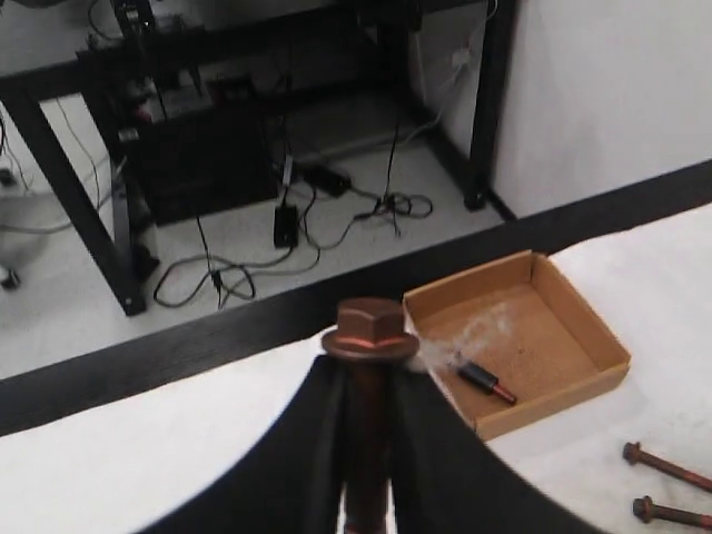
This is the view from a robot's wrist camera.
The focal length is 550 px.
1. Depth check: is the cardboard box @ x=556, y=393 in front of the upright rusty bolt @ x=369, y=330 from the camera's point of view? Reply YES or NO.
NO
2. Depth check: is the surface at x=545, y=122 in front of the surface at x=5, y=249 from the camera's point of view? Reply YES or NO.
YES
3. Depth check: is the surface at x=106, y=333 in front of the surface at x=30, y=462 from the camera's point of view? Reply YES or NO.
NO
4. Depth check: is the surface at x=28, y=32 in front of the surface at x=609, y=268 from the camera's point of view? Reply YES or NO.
NO
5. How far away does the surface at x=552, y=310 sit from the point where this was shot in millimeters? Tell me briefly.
The camera is 581mm from the surface at x=552, y=310.
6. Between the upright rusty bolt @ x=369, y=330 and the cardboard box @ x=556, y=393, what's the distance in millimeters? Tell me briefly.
Around 416mm.
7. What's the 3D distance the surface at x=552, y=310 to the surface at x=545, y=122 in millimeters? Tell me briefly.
Just about 931mm.
